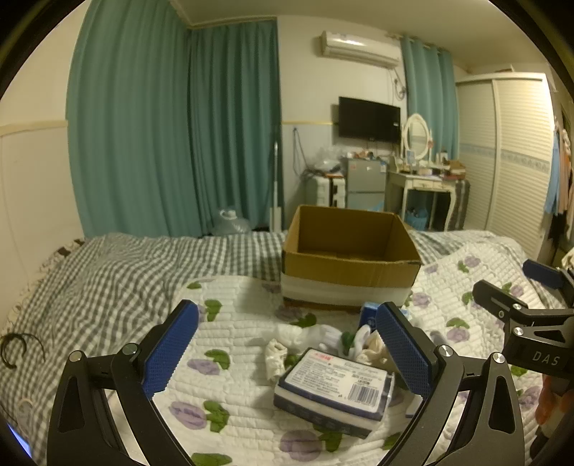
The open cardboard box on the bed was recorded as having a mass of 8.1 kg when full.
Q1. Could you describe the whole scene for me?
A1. A bedroom is seen past the black jaws of a gripper, with a bed covered in a quilt with purple and green leaf-like patches and a grey patterned cover. An open cardboard box, a labelled package and several small items lie on the bed. Behind it are long teal curtains, a wall-mounted screen, an air conditioner and a white dressing table with an oval mirror.

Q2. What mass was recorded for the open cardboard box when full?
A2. 8.1 kg

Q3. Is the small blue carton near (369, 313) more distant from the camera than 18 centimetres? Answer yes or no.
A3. Yes

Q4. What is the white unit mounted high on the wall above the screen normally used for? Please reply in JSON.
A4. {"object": "air conditioner", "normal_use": "cooling the air in a room"}

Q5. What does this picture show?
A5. It shows a gripper over a bed with an open cardboard box and assorted items on it, in a bedroom with teal curtains.

